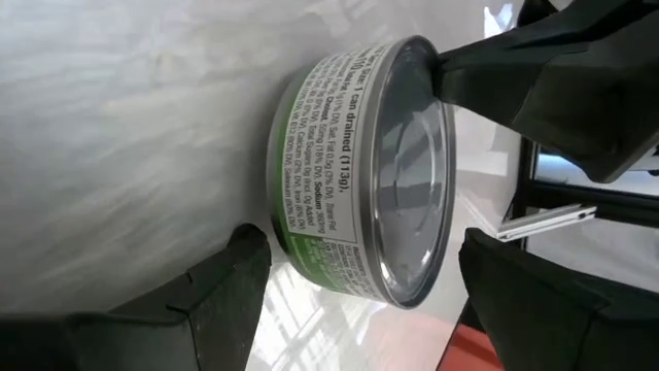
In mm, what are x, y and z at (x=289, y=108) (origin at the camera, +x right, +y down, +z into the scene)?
(-13, -24, 101)

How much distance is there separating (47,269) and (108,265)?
0.037 ft

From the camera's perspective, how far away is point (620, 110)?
0.351ft

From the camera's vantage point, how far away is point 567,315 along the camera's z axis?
0.063 meters

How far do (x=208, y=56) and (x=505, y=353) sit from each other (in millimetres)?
107

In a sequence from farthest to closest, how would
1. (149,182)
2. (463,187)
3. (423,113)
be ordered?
(463,187) → (423,113) → (149,182)

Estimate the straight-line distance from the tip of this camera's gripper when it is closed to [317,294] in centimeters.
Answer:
5.2

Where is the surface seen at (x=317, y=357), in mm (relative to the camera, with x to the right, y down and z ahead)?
(-7, 80, 159)

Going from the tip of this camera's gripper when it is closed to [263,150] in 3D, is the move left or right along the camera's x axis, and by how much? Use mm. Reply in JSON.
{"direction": "left", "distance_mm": 33}

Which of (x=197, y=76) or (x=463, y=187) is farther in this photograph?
(x=463, y=187)

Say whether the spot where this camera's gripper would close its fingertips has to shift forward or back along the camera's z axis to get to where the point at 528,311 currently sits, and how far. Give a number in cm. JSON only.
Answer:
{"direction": "back", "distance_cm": 3.6}

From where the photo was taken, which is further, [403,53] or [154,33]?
[403,53]

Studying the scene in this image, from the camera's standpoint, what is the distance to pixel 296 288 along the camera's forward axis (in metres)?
0.136

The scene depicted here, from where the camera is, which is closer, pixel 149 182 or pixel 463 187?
pixel 149 182

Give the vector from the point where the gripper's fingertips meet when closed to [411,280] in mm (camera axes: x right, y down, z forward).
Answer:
(16, 11, 1)

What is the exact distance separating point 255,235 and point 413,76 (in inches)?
2.74

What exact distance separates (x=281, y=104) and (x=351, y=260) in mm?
52

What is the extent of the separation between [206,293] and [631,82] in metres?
0.132

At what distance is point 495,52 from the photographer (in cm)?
11.2

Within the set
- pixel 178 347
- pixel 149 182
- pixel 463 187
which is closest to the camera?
pixel 178 347

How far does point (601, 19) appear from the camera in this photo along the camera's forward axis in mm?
104

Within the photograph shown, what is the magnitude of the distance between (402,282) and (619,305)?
2.17 inches

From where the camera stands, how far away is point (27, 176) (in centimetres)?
6.2

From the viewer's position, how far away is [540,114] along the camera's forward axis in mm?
118

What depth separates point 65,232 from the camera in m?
0.068

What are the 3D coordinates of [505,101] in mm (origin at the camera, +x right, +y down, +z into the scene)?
(62, -31, 119)

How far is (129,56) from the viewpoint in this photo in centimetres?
7.2
